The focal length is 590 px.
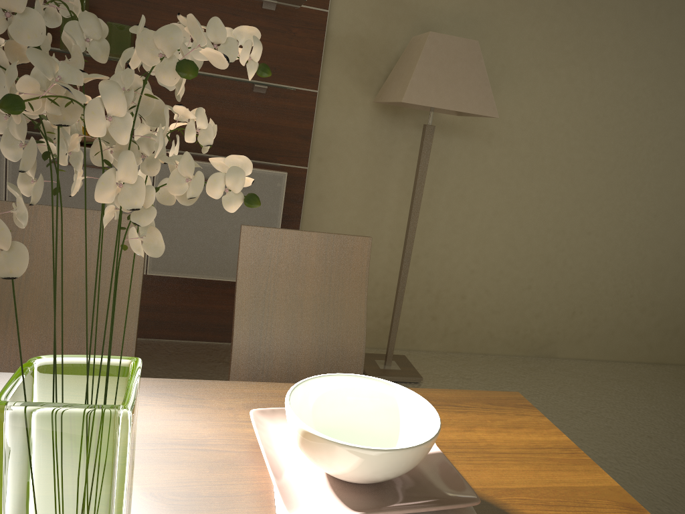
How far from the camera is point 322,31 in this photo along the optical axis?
3072 millimetres

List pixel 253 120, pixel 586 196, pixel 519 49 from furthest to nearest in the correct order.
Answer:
pixel 586 196 > pixel 519 49 > pixel 253 120

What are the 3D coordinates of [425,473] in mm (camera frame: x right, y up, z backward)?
(125, -328, -899)

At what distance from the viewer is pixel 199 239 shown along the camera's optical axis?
112 inches

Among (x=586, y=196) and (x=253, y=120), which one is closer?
(x=253, y=120)

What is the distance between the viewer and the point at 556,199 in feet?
12.0

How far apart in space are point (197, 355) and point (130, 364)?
2.65 metres

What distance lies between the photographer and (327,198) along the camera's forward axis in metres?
3.34

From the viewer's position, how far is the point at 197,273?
289 cm

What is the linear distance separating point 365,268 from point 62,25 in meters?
1.96

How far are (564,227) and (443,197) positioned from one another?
33.1 inches

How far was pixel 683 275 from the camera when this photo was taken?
4.01 meters

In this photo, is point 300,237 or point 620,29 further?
point 620,29

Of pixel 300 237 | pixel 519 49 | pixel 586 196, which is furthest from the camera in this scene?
pixel 586 196

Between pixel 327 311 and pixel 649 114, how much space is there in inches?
119

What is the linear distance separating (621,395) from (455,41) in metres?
2.24

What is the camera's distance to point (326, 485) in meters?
0.85

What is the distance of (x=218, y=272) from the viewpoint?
2.91m

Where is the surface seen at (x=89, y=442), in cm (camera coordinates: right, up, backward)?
(-22, -16, -51)

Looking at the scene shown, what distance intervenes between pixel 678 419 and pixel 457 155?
6.25ft

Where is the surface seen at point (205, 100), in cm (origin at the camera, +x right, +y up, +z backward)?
(-70, 80, -303)

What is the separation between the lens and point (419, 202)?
311cm

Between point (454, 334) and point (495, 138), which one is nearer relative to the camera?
point (495, 138)
